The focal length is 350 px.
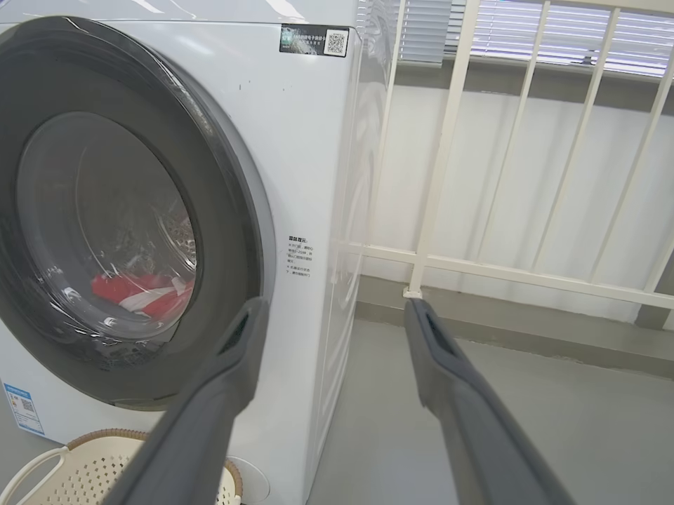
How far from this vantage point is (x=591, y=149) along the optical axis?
118.1 cm

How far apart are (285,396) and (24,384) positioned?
20.09 inches

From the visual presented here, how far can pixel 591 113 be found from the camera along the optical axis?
1.158 meters

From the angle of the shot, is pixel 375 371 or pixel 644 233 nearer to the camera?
pixel 375 371

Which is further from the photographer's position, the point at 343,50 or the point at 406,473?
the point at 406,473

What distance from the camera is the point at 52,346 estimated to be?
48.5 cm

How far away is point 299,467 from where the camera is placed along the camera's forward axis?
0.495 meters

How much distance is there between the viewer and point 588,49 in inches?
42.68

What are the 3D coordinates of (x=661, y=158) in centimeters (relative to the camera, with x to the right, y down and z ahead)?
(105.6, -30.8, 114.0)

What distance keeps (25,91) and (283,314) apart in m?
0.391

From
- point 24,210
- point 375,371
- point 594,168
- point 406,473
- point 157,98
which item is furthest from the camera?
point 594,168

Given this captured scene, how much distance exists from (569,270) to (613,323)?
299 millimetres

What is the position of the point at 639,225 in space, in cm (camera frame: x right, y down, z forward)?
(104.1, -9.3, 119.6)

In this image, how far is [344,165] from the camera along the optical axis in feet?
1.279

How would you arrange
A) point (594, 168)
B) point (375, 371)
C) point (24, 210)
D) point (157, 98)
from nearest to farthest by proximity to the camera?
point (157, 98), point (24, 210), point (375, 371), point (594, 168)

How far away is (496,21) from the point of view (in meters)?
1.122

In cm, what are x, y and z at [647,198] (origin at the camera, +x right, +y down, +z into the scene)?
(104.6, -18.1, 117.4)

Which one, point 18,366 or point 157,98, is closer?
point 157,98

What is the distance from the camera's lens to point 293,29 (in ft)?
1.107

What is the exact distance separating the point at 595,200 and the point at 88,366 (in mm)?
1497

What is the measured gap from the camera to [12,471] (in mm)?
565

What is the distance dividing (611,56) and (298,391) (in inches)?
51.87

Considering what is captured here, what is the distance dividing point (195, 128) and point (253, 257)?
133 millimetres
